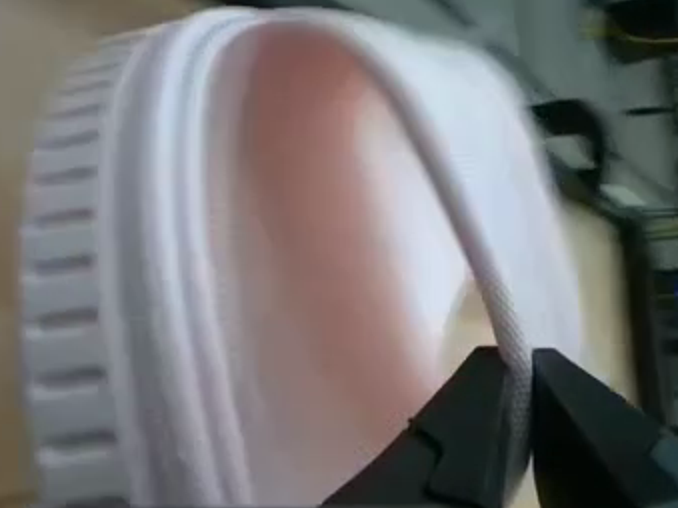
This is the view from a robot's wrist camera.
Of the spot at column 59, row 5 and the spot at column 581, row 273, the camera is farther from the spot at column 581, row 273.
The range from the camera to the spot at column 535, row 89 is 278.6 cm.
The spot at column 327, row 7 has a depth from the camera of 23.9 cm.
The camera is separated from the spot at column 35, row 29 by 17.0 cm.
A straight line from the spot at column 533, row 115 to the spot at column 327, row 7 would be 28.3 cm long.
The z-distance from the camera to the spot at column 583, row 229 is 50.3 cm.
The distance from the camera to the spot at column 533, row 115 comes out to 47.7 cm.
